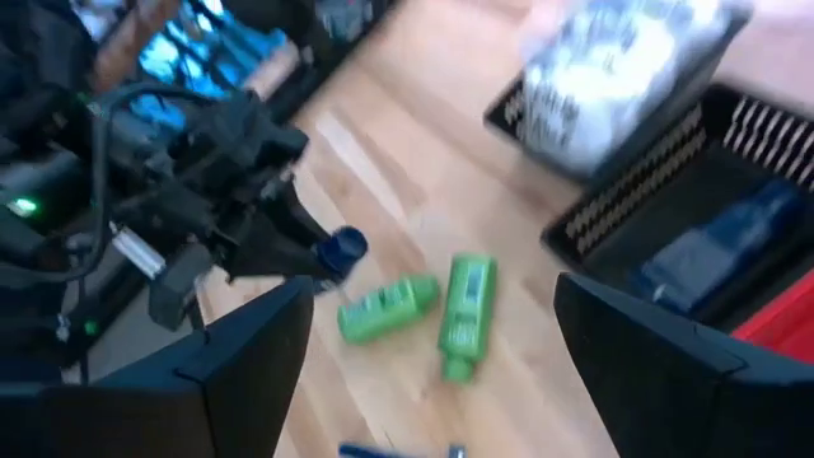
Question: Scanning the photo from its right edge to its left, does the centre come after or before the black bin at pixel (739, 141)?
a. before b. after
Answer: b

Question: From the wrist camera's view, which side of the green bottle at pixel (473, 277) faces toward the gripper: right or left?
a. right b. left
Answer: b

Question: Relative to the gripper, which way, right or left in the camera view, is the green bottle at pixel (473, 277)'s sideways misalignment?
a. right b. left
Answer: a

